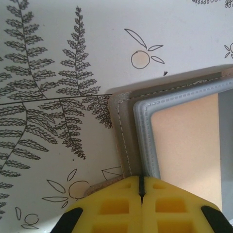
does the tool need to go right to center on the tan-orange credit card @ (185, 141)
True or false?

true

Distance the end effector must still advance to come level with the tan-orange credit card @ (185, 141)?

0.007 meters

